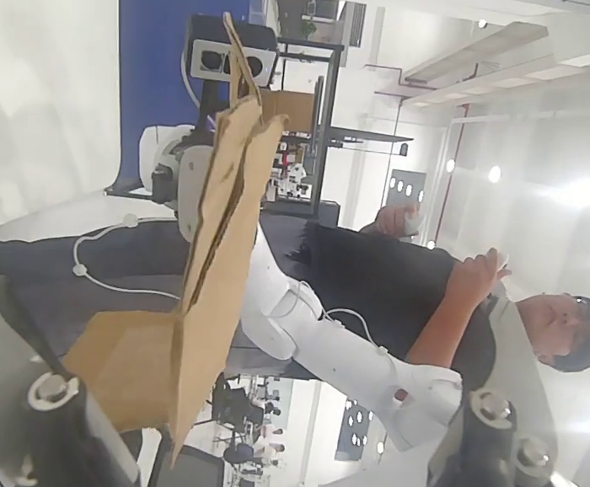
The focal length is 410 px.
The camera sees the surface at (71, 433) at a depth of 6.8 centimeters.
The camera sees the surface at (8, 136) at a depth of 40.6 centimeters.
The camera sees the surface at (462, 434) at a depth of 7.8 centimeters.
The camera sees the surface at (445, 0) at a depth of 576.8 centimeters.
The camera sees the surface at (522, 403) at a depth of 8.6 centimeters.
The camera sees the surface at (431, 163) at a depth of 821.3 centimeters.
